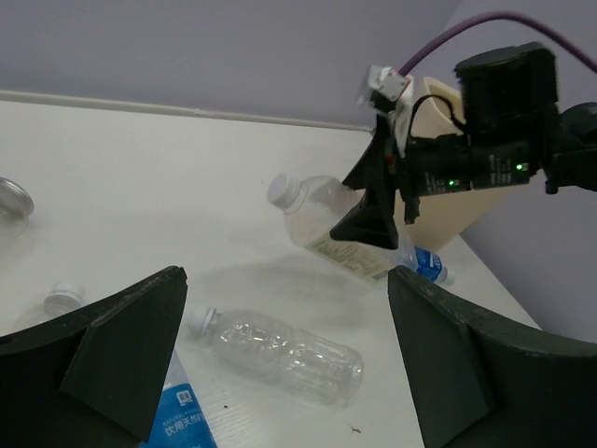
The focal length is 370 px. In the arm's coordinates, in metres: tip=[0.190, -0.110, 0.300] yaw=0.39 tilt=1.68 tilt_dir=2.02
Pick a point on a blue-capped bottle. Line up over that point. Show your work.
Blue-capped bottle: pixel (181, 427)
Spot straight below the gripper: (179, 439)
Error right in the picture ≈ 0.000 m
Error up in the picture ≈ 0.010 m
Picture right, in the arm's axes = (cos(yaw), sin(yaw)) = (cos(0.39), sin(0.39)) = (0.925, 0.380)
Picture up, in the arm's axes = (-sin(yaw), cos(yaw)) = (-0.380, 0.925)
Move = error right × picture right + error up × picture up = 0.000 × (0.925, 0.380) + 0.010 × (-0.380, 0.925) = (-0.004, 0.009) m
New position = tip + move = (0.190, -0.110) + (-0.004, 0.009) = (0.186, -0.101) m
Distance to move = √((-0.004)² + 0.009²) = 0.010 m
Lined up before the move (within 0.02 m)? 0.010 < 0.02, so yes
